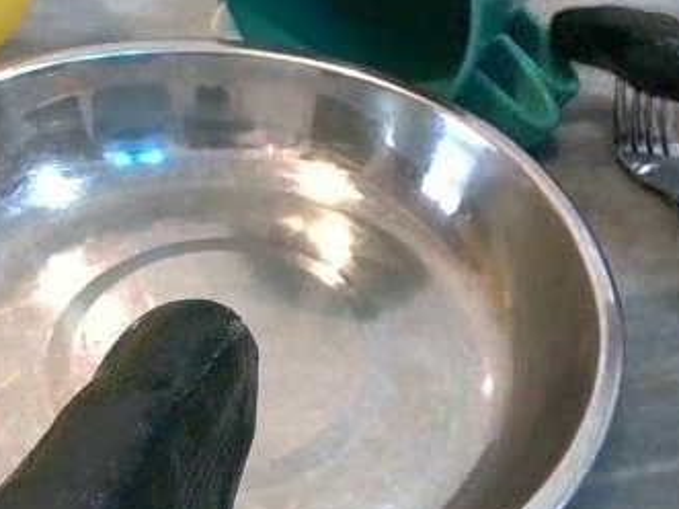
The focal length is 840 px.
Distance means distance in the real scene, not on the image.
So how far is pixel (161, 142) from pixel (288, 70)? 3.7 centimeters
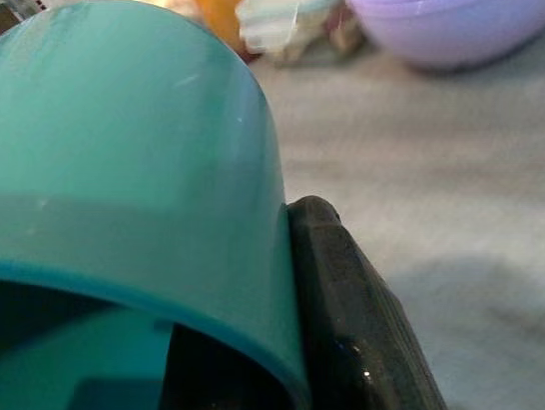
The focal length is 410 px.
So how far is pixel (418, 189) from pixel (409, 181)? 0.8 centimeters
